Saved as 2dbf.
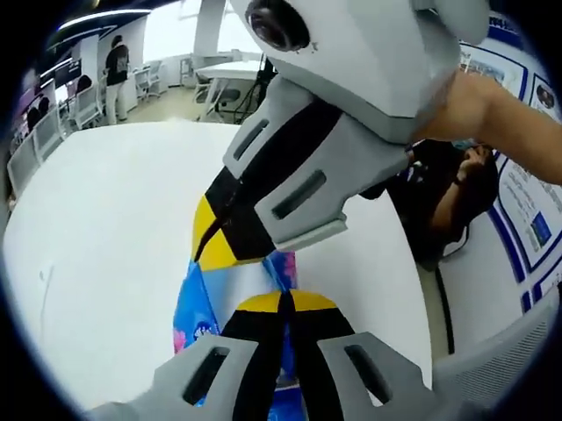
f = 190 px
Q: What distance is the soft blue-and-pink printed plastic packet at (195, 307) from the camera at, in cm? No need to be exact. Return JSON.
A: {"estimate_cm": 10}
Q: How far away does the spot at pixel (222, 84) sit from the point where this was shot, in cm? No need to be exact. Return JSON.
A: {"estimate_cm": 159}
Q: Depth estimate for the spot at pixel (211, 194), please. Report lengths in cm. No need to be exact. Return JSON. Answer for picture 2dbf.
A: {"estimate_cm": 10}
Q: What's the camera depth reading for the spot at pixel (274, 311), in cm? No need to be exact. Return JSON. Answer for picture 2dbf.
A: {"estimate_cm": 8}
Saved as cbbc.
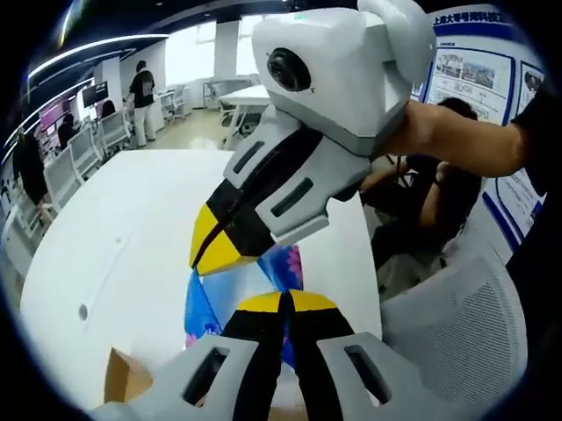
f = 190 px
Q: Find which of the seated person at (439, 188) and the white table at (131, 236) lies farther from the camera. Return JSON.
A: {"estimate": "seated person"}
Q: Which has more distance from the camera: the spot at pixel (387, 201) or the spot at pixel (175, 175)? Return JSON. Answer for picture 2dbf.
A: {"estimate": "spot at pixel (387, 201)"}
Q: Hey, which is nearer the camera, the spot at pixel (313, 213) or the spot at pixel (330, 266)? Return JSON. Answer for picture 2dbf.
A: {"estimate": "spot at pixel (313, 213)"}
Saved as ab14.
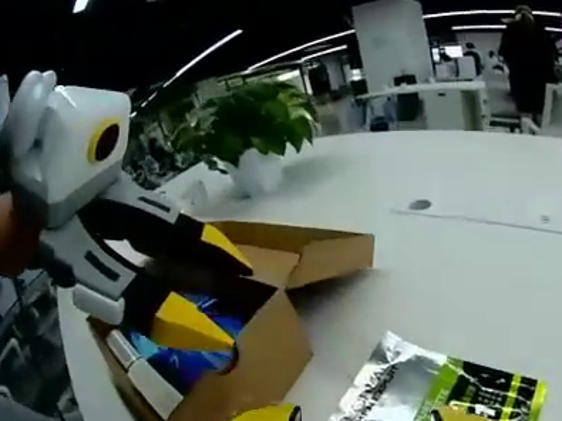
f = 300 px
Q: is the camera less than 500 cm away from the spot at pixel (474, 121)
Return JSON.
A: {"estimate": true}
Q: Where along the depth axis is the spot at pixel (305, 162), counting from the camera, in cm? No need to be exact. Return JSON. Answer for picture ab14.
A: {"estimate_cm": 96}
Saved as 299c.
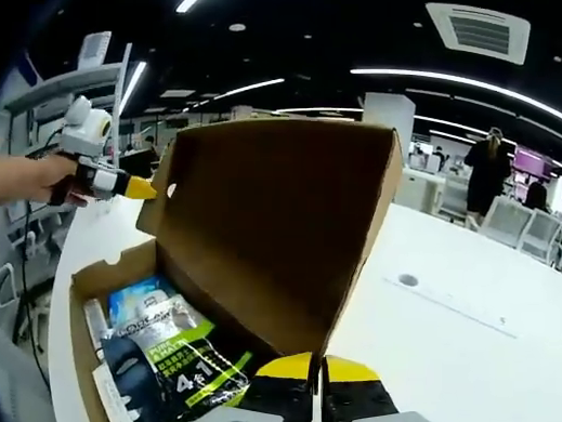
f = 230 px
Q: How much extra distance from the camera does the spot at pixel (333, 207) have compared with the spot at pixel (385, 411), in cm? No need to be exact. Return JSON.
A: {"estimate_cm": 9}
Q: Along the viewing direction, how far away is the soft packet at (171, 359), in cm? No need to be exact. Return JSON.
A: {"estimate_cm": 15}
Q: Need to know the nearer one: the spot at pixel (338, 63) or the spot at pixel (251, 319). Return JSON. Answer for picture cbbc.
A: {"estimate": "spot at pixel (338, 63)"}
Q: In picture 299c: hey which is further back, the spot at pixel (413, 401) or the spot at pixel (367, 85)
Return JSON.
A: {"estimate": "spot at pixel (367, 85)"}
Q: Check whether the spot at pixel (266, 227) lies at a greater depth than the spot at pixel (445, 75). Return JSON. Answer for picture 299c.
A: {"estimate": false}
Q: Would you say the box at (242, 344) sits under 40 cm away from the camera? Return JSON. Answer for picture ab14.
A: {"estimate": true}
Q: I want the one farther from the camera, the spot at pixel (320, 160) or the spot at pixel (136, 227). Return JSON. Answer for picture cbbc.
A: {"estimate": "spot at pixel (136, 227)"}
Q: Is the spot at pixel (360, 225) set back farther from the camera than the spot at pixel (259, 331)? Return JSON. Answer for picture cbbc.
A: {"estimate": true}
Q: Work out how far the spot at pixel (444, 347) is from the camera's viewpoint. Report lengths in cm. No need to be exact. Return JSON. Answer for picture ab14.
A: {"estimate_cm": 22}
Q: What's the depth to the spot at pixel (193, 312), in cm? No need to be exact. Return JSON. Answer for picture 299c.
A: {"estimate_cm": 21}
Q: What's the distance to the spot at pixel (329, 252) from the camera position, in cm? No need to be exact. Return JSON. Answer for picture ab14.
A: {"estimate_cm": 27}
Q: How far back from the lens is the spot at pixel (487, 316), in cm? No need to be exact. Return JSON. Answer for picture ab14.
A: {"estimate_cm": 23}
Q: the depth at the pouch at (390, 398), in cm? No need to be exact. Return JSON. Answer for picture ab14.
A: {"estimate_cm": 19}
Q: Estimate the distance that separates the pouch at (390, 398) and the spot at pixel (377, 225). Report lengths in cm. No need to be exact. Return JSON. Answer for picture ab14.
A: {"estimate_cm": 30}
